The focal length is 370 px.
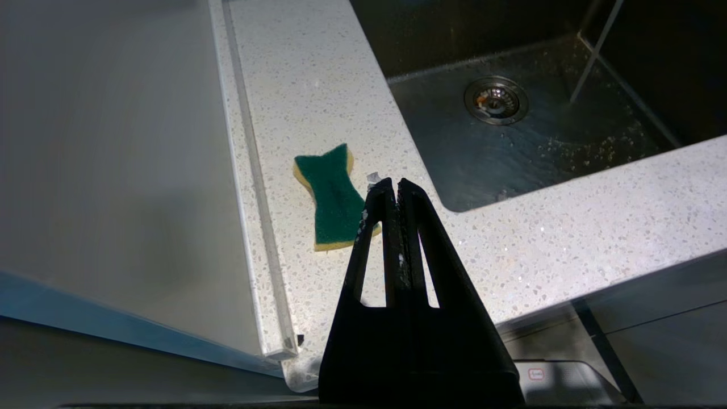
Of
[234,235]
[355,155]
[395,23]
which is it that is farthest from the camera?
[395,23]

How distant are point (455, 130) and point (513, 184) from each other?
0.144m

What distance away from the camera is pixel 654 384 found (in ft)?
2.993

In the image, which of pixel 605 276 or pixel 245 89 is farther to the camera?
pixel 245 89

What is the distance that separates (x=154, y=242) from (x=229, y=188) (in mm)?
150

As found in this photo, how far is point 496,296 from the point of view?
31.7 cm

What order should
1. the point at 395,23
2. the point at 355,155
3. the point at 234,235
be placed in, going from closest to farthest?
the point at 234,235
the point at 355,155
the point at 395,23

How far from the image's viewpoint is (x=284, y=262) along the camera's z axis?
349 mm

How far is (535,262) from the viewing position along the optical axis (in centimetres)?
32.9

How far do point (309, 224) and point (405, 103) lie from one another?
0.427 metres

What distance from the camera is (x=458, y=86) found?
731 millimetres

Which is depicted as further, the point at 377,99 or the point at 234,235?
the point at 377,99

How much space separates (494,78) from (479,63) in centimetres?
4.6

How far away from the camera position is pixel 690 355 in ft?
2.587

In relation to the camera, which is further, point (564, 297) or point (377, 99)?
point (377, 99)

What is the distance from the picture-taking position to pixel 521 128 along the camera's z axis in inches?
26.65

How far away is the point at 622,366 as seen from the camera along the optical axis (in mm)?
997

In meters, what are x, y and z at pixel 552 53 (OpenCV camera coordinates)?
(0.388, -0.321, 0.762)

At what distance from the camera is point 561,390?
0.846 metres

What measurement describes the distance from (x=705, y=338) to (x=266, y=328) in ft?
2.967

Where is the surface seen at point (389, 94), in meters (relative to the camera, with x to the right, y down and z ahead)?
(0.030, -0.138, 0.448)

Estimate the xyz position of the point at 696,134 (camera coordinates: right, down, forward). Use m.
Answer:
(0.567, -0.126, 0.629)

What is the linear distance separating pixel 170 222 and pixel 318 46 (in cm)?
36.5
